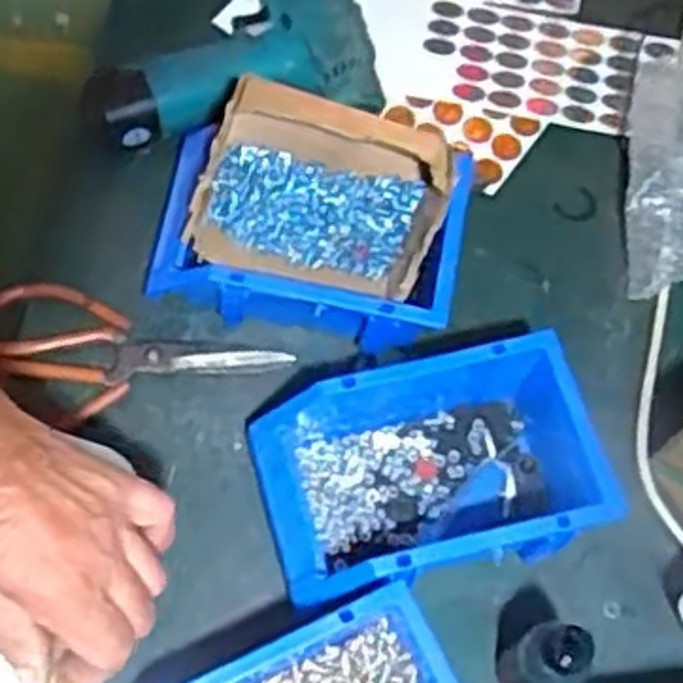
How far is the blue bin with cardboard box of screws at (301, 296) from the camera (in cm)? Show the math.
Opposite edges: (163, 208), (460, 256)
Physical size ≈ 18.3 cm
Apparent size = √((460 − 163)² + (256 − 208)²) = 301 px
Focal length ≈ 1100 px
Depth = focal length × physical size / apparent size = 1100 × 18.3 / 301 = 66.9 cm
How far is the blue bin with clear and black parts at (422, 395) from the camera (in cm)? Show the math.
Opposite edges: (265, 515), (600, 440)
Physical size ≈ 20.0 cm
Apparent size = √((600 − 265)² + (515 − 440)²) = 343 px
Depth = focal length × physical size / apparent size = 1100 × 20.0 / 343 = 64.1 cm
